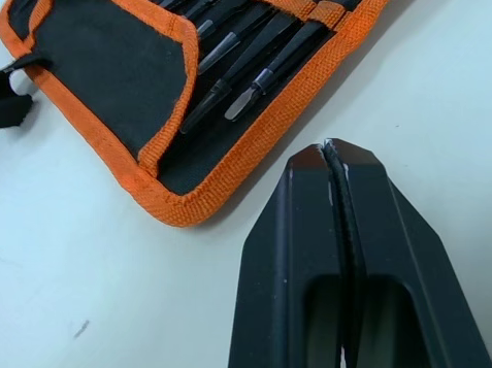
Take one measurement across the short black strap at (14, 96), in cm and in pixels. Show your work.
Actual size: about 2.4 cm
Edge pixels: (1, 69), (25, 117)
Apparent size = sqrt((25 - 1)^2 + (117 - 69)^2) = 54 px
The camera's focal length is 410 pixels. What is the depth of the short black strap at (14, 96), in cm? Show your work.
Depth = focal length * actual size / apparent size = 410 * 2.4 / 54 = 18.2 cm
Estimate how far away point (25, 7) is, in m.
0.223
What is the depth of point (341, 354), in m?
0.062
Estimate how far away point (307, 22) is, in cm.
14.7
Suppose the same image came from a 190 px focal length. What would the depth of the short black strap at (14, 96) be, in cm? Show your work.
Depth = focal length * actual size / apparent size = 190 * 2.4 / 54 = 8.4 cm
